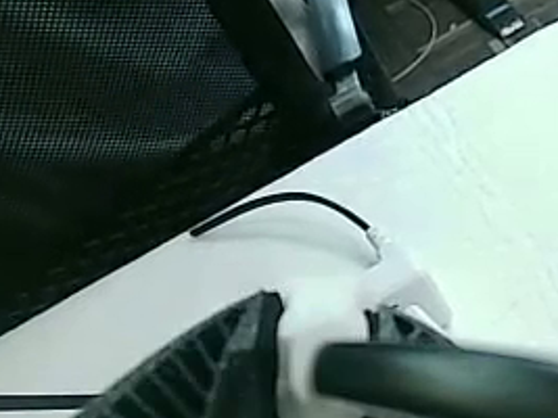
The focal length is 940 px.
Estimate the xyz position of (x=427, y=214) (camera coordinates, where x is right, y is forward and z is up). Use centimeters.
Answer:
(6.9, 43.4, -0.2)

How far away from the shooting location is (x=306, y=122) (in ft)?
2.68

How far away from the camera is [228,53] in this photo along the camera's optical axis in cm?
77.8

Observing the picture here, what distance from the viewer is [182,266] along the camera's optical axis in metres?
0.50

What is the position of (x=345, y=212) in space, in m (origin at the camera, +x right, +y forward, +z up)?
(0.033, 0.457, -0.002)

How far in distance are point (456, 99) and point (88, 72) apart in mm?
355

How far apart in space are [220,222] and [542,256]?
191 mm

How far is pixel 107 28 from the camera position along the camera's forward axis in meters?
0.73

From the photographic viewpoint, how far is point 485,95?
1.590 feet

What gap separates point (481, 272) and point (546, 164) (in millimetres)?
68

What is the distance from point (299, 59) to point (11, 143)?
243 mm

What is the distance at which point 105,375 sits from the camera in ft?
1.51

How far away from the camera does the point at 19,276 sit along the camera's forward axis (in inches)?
34.48

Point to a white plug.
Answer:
(318,408)

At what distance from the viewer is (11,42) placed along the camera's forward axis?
0.71 meters

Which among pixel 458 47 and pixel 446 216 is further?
pixel 458 47

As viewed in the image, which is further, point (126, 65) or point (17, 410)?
point (126, 65)

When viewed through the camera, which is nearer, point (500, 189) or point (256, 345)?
point (256, 345)
